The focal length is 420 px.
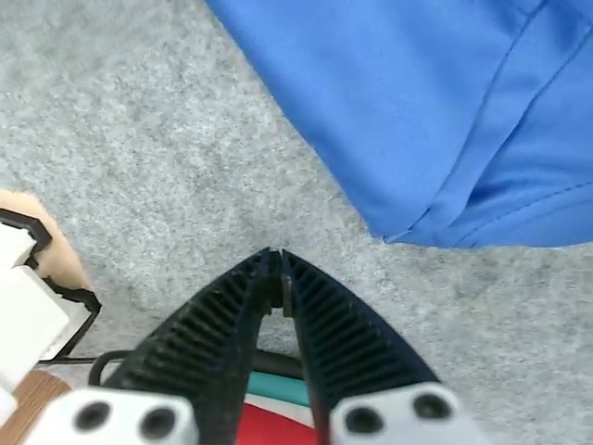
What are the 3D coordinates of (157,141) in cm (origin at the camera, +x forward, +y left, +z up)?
(18.4, 5.8, 3.3)

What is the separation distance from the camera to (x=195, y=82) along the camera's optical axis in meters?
0.17

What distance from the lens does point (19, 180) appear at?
0.697 ft

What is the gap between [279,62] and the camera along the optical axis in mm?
140

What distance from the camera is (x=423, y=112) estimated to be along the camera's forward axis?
142mm

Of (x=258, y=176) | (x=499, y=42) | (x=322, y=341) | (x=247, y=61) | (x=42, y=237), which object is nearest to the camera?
(x=322, y=341)

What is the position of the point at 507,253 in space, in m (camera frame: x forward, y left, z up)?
(0.178, -0.091, -0.016)

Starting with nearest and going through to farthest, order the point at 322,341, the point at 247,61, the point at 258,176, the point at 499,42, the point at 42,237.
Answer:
the point at 322,341 → the point at 499,42 → the point at 247,61 → the point at 258,176 → the point at 42,237

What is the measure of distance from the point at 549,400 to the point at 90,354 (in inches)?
10.93

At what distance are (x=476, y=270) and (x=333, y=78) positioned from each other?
0.352ft

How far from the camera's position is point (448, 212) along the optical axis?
0.504 feet

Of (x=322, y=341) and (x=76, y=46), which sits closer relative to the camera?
(x=322, y=341)

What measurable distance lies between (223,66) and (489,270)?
140 millimetres

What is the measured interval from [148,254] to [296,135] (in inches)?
4.22

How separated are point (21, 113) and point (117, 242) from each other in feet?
0.24

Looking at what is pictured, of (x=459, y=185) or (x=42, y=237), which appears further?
(x=42, y=237)

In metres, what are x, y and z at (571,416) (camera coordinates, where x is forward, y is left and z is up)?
(0.225, -0.151, -0.108)

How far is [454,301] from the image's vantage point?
0.648 feet

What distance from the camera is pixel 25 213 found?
228mm

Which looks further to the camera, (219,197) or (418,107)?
(219,197)

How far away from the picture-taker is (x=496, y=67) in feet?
0.44

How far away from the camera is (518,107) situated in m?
0.14

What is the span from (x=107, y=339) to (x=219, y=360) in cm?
21.1
